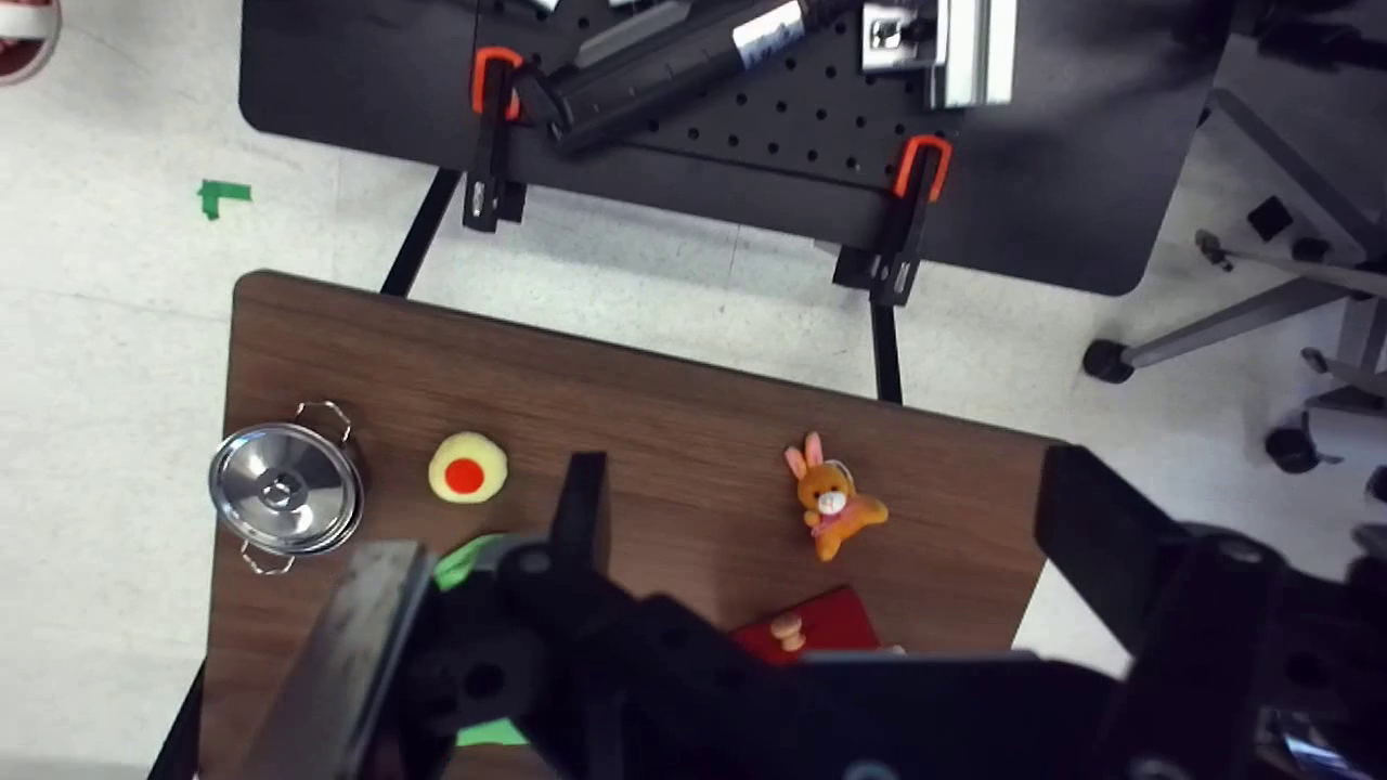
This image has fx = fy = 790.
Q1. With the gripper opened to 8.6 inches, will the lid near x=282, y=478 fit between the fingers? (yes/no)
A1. Yes

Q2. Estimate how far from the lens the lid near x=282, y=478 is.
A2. 53.0 centimeters

